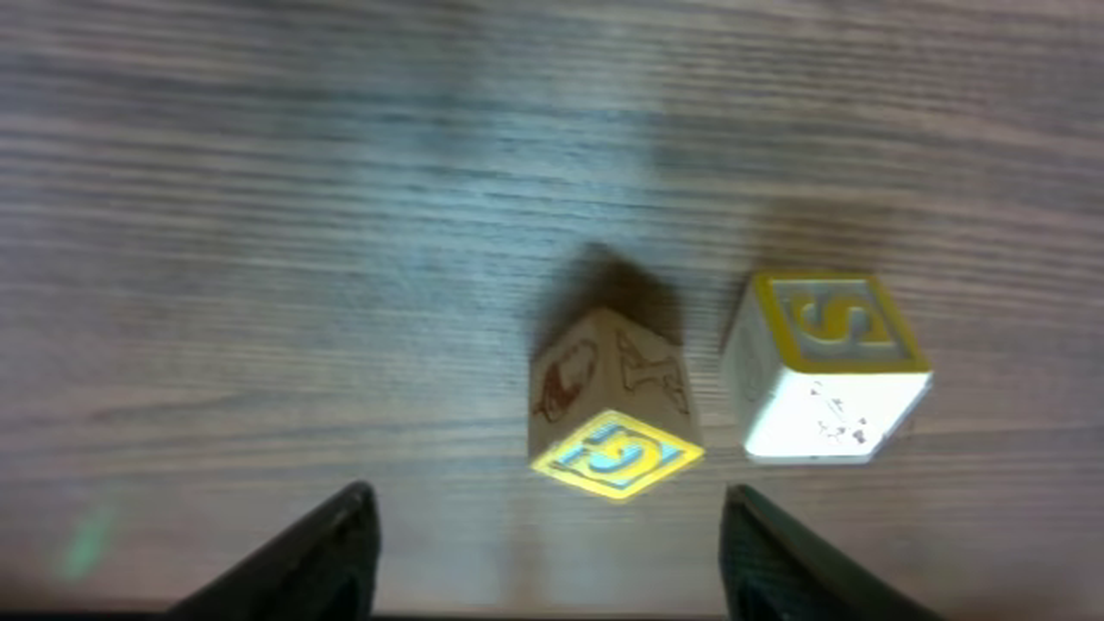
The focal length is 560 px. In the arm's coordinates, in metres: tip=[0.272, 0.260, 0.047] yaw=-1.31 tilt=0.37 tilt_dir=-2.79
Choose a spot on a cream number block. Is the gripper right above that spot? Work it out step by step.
Cream number block: at (825, 371)
Where the gripper would land: (539, 295)
Error right in the picture: about 0.054 m
Error up in the picture: about 0.006 m (measured parallel to the ground, though from here the point appears below the landing spot)
Picture right, in the arm's axes = (cos(yaw), sin(yaw)) = (cos(-1.31), sin(-1.31)) = (0.258, -0.966)
Picture up, in the arm's axes = (-sin(yaw), cos(yaw)) = (0.966, 0.258)
Move = error right * picture right + error up * picture up = 0.054 * (0.258, -0.966) + 0.006 * (0.966, 0.258) = (0.020, -0.051) m
New position = tip + move = (0.272, 0.260) + (0.020, -0.051) = (0.292, 0.209) m
Distance to move = sqrt(0.020^2 + (-0.051)^2) = 0.055 m
Lined up (within 0.02 m)? 0.055 >= 0.02, so no
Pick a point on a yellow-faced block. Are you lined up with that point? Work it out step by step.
Yellow-faced block: at (614, 437)
Where the gripper would land: (539, 295)
Error right in the picture: about 0.015 m
Error up in the picture: about -0.012 m
Picture right, in the arm's axes = (cos(yaw), sin(yaw)) = (cos(-1.31), sin(-1.31)) = (0.258, -0.966)
Picture up, in the arm's axes = (-sin(yaw), cos(yaw)) = (0.966, 0.258)
Move = error right * picture right + error up * picture up = 0.015 * (0.258, -0.966) + (-0.012) * (0.966, 0.258) = (-0.008, -0.018) m
New position = tip + move = (0.272, 0.260) + (-0.008, -0.018) = (0.264, 0.242) m
Distance to move = sqrt((-0.008)^2 + (-0.018)^2) = 0.01970 m
Lined up (within 0.02 m)? 0.01970 < 0.02, so yes
